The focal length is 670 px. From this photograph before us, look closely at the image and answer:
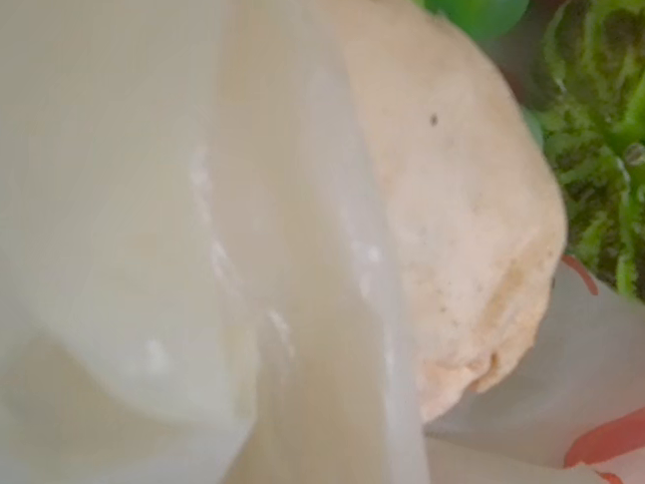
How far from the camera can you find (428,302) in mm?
89

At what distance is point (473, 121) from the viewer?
3.70 inches

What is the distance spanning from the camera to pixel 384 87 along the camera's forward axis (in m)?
0.077

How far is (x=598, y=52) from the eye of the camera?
0.146 m

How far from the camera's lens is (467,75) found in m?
0.098

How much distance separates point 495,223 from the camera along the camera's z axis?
98mm

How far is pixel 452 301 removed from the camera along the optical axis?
0.093 metres

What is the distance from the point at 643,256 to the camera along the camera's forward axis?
0.149m

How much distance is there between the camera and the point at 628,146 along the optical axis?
145 mm
